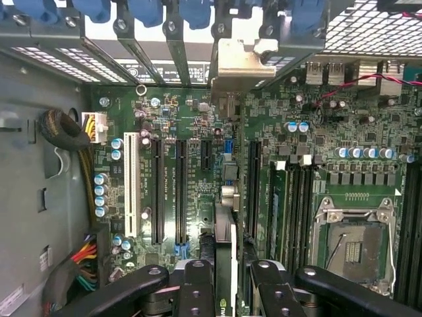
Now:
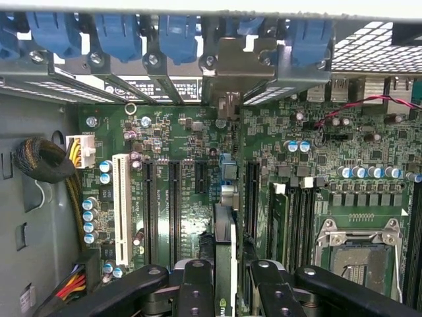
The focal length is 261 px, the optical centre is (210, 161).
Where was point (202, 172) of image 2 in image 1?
[208, 149]
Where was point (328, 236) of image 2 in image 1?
[326, 213]
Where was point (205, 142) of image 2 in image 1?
[210, 122]
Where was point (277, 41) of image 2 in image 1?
[278, 12]
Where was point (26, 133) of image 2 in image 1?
[47, 105]
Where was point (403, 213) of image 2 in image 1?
[396, 193]
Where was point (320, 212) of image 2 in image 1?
[318, 191]
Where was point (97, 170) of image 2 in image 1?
[109, 147]
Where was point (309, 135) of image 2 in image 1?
[308, 117]
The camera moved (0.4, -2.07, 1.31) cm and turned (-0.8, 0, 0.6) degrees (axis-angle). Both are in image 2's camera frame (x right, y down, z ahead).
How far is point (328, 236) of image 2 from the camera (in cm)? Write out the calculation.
In image 1: (326, 213)
Lens distortion: small
Without the rotation = (326, 213) rotated by (0.8, 0, -0.6) degrees = (326, 208)
Shift in y = 208 - 236 = -28 px
Pixels from centre = 208 - 161 = 47 px
Depth = (focal length * move down - pixels from centre * move ahead) / shift = (261 * (-2.07) - 47 * 1.31) / (-28) = (-540.27 - 61.57) / (-28) = -601.84 / (-28) = 21.5 cm
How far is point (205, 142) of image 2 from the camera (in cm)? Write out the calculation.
In image 1: (210, 122)
Lens distortion: small
Without the rotation = (210, 122) rotated by (0.8, 0, -0.6) degrees = (210, 118)
Shift in y = 118 - 142 = -24 px
Pixels from centre = 118 - 161 = -43 px
Depth = (focal length * move down - pixels from centre * move ahead) / shift = (261 * (-2.07) - (-43) * 1.31) / (-24) = (-540.27 - (-56.33)) / (-24) = -483.94 / (-24) = 20.2 cm
